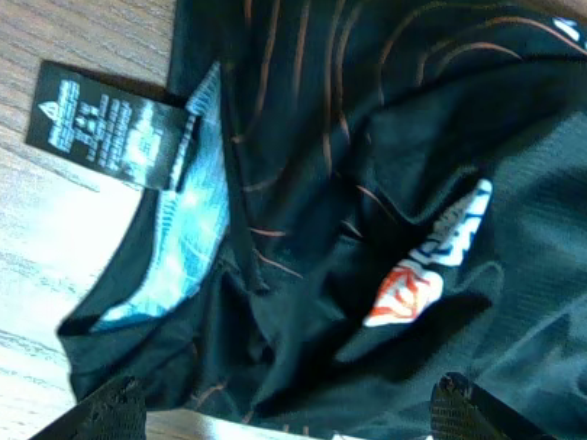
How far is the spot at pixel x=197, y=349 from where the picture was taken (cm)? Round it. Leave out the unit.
19

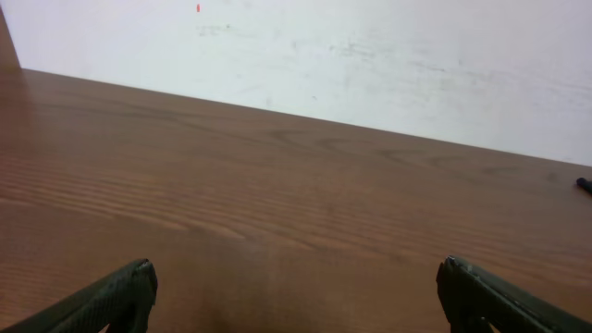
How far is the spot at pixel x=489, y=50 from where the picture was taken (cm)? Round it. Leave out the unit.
53

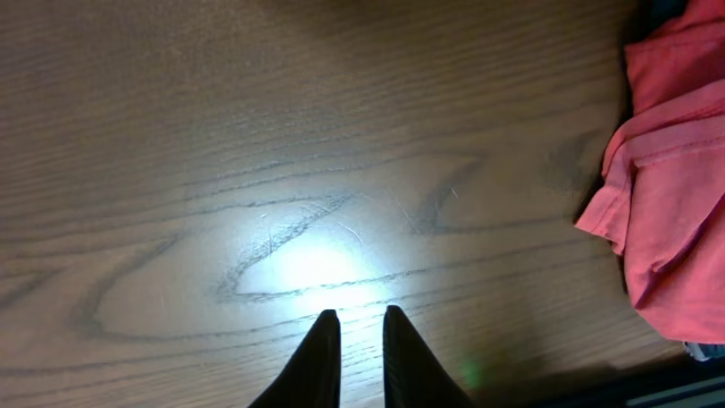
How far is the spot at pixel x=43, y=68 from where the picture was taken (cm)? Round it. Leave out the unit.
20

